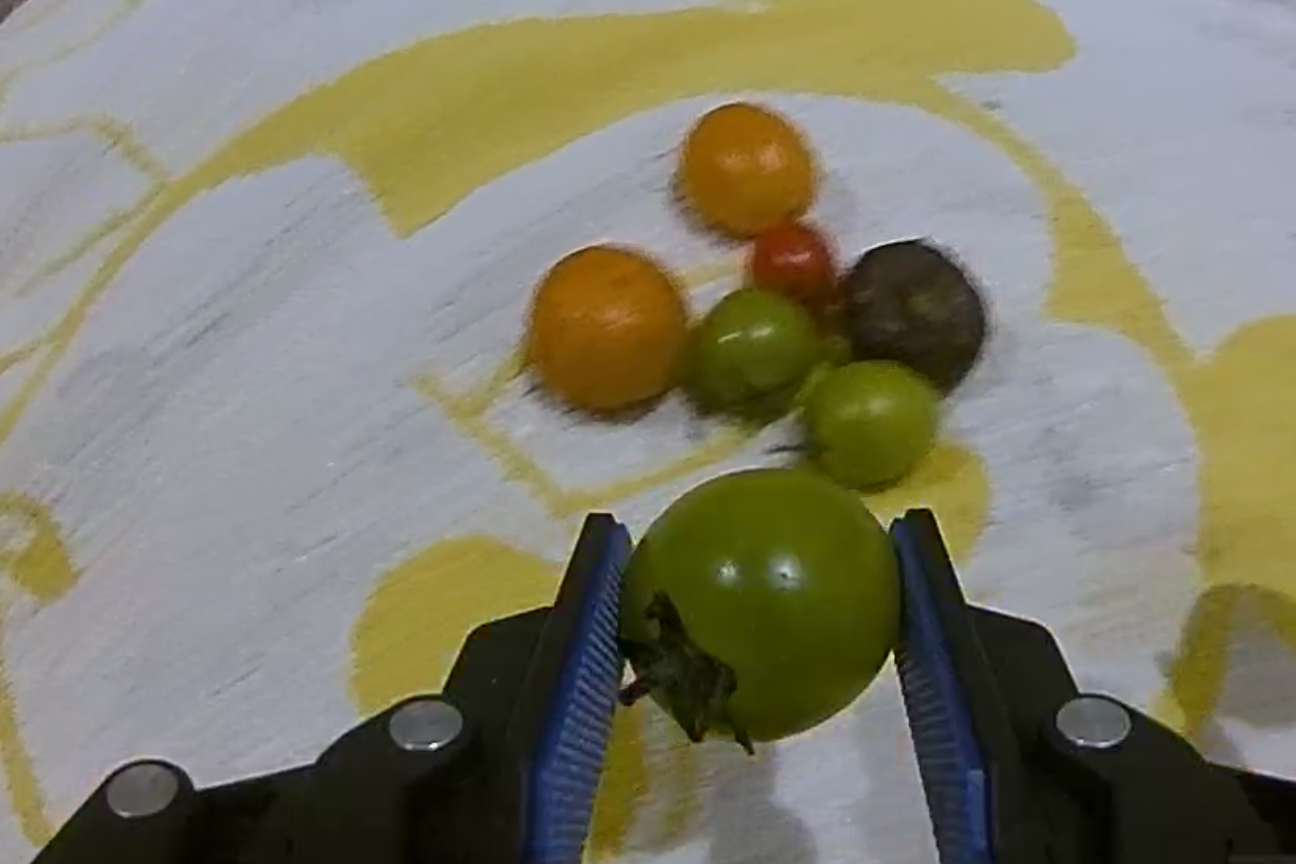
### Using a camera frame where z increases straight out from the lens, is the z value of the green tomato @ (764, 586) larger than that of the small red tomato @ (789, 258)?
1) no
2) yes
1) no

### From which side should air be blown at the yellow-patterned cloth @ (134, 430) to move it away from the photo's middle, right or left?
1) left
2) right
2) right

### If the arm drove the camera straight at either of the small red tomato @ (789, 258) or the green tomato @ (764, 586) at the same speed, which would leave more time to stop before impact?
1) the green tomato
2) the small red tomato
2) the small red tomato

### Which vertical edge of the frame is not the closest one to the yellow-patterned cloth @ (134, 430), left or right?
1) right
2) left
1) right

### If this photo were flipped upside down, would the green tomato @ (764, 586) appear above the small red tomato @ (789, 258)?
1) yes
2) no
1) yes

